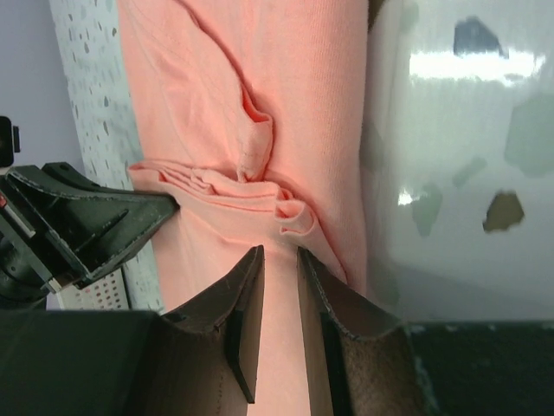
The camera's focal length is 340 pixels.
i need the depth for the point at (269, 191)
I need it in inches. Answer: Somewhere near 6 in.
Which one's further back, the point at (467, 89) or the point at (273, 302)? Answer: The point at (273, 302), I'd say.
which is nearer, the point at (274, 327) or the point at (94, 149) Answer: The point at (274, 327) is the nearer one.
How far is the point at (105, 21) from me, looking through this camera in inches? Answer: About 12 in from the camera.
